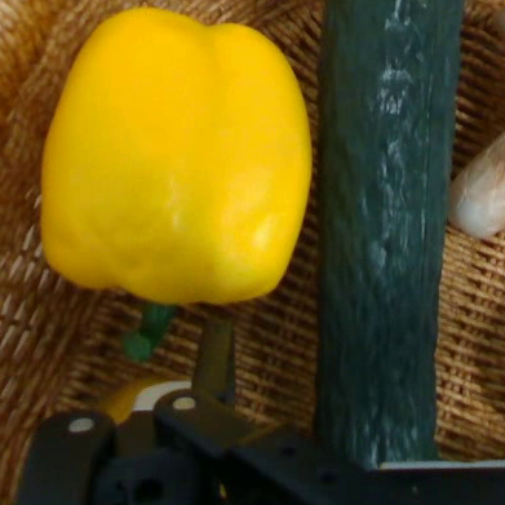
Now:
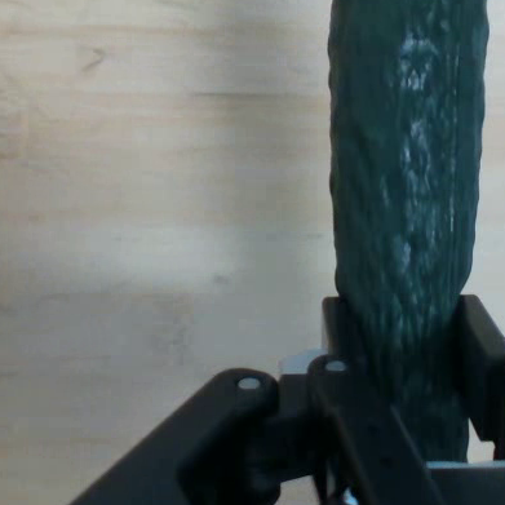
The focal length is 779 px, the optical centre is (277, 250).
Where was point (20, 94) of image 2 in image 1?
out of view
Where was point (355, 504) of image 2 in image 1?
on the gripper
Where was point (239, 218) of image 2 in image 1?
out of view
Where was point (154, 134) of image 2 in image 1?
out of view
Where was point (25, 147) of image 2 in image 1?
out of view
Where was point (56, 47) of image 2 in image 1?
out of view
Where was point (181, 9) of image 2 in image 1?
out of view
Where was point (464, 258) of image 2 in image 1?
moved
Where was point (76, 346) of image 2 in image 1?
out of view
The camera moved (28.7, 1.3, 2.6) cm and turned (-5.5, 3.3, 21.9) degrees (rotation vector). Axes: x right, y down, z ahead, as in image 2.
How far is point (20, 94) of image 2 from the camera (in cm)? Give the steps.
Match in image 1: out of view, so can't triangulate
Depth by eye ≈ 27.3 cm
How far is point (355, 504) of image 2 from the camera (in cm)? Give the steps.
Match in image 1: it moves with the camera, so can't triangulate
Depth by eye ≈ 10.9 cm
